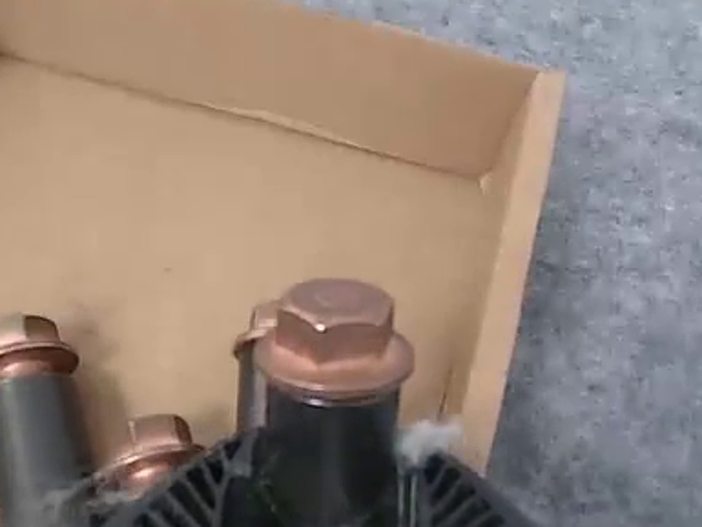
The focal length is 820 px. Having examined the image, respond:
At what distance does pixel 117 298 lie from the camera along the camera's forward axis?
18.0 centimetres

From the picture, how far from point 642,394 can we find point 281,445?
9.9 cm

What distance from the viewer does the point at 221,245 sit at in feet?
0.614

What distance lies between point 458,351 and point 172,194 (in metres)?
0.078

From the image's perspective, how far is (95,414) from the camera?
16.7 cm

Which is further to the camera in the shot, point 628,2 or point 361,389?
point 628,2

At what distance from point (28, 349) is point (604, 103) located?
150 mm

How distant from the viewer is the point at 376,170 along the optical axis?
19.7 centimetres

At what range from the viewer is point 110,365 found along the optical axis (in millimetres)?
173

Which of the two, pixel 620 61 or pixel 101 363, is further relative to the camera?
pixel 620 61

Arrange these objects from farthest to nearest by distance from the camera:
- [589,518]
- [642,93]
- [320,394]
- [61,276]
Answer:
[642,93]
[61,276]
[589,518]
[320,394]

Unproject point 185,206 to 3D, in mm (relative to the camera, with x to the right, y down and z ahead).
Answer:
(-38, -13, 192)

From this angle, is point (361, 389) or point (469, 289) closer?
point (361, 389)

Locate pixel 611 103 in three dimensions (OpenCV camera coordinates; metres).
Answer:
(0.068, -0.042, 0.212)

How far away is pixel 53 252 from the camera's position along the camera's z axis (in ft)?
0.609

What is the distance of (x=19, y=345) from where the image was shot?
0.508 feet

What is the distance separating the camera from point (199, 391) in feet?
0.558

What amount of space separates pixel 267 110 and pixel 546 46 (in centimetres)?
7.9

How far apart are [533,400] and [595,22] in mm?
114

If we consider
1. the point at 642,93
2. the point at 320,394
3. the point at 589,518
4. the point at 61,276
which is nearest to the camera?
the point at 320,394

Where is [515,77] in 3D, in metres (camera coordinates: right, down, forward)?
(0.033, -0.037, 0.165)

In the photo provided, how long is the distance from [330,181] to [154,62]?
2.00 inches

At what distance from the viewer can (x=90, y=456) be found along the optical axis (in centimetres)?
15.1
